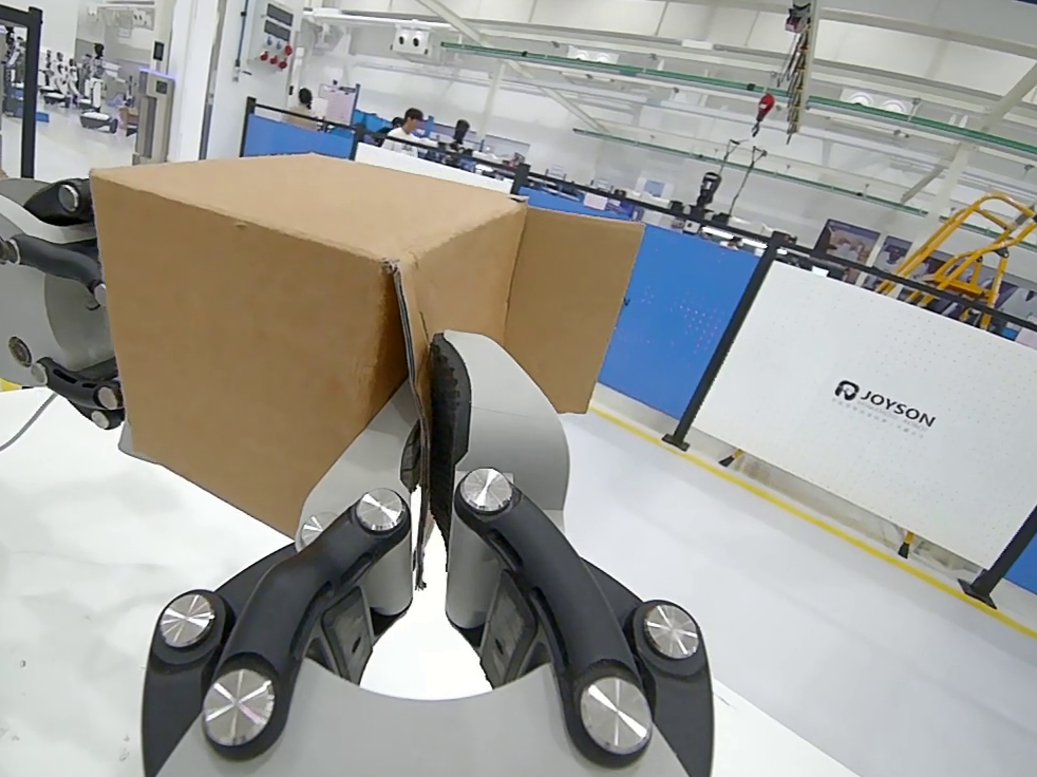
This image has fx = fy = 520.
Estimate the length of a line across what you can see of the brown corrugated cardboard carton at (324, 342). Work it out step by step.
Real span ≈ 17.3 cm
Opposite edges: (117, 356), (613, 323)
Apparent span = √((613 - 117)² + (356 - 323)²) = 497 px
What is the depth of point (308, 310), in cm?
11.2
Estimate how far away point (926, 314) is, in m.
2.030
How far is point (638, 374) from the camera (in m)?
2.729
